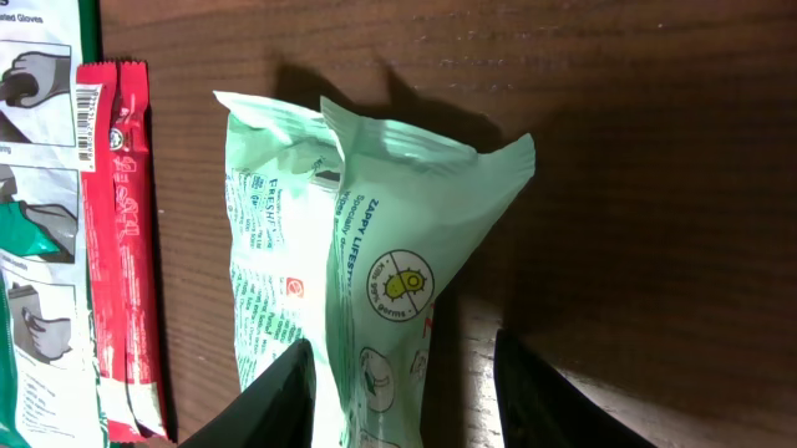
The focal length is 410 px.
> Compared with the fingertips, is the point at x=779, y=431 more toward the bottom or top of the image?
bottom
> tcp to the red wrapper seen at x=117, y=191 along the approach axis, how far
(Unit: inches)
2.6 in
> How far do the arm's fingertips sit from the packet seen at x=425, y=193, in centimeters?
4.2 cm
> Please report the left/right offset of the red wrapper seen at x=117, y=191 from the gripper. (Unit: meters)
0.103 m left
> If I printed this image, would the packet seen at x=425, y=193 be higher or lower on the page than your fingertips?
higher
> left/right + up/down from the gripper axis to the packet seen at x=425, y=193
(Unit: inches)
0.3 in right, 1.6 in up
